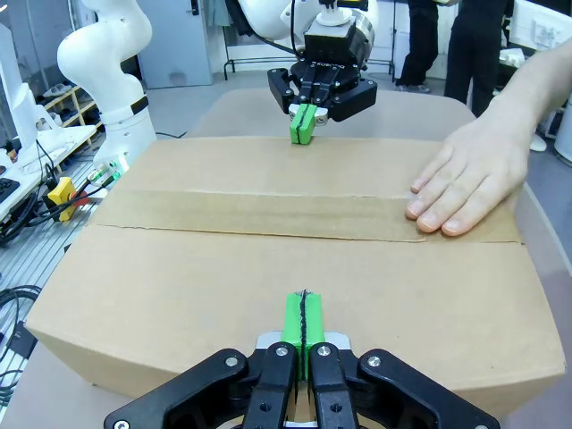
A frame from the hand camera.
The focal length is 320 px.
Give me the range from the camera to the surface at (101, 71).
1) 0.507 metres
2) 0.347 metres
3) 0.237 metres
1

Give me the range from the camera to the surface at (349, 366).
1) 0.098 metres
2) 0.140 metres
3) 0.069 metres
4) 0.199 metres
1

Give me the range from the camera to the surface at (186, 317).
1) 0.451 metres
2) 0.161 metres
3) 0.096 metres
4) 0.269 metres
2

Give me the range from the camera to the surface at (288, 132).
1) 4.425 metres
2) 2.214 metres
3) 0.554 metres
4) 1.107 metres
3

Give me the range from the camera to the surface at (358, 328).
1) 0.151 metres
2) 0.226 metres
1

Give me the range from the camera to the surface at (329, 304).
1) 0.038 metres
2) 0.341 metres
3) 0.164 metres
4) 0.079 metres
3

